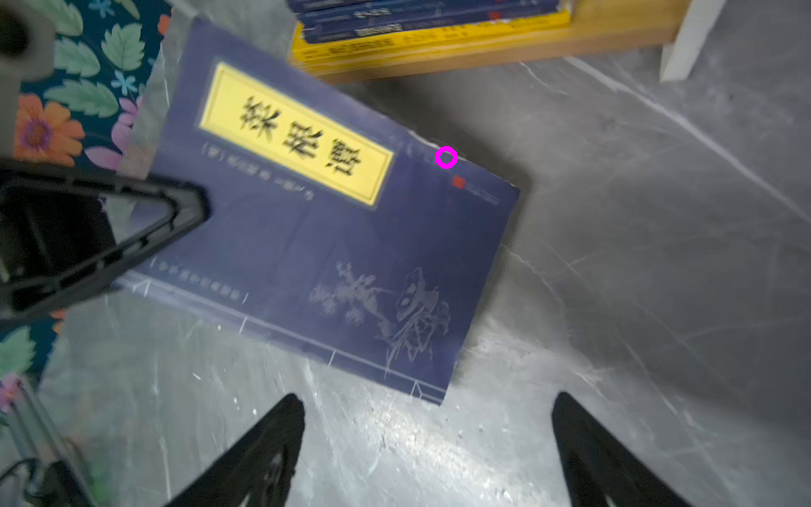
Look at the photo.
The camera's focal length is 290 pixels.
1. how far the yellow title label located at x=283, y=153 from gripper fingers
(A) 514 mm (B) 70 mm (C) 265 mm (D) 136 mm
D
